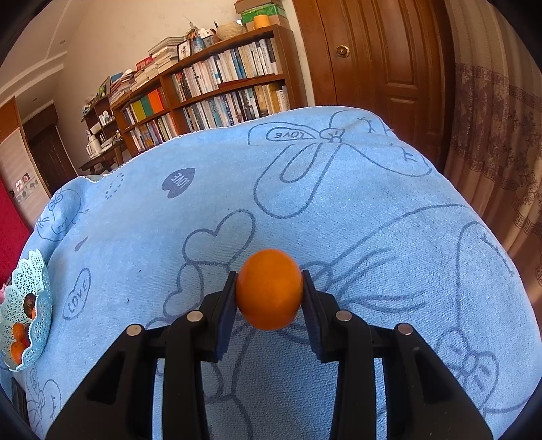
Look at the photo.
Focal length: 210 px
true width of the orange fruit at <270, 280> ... 33 millimetres
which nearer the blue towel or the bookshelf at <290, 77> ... the blue towel
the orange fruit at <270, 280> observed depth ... 96 millimetres
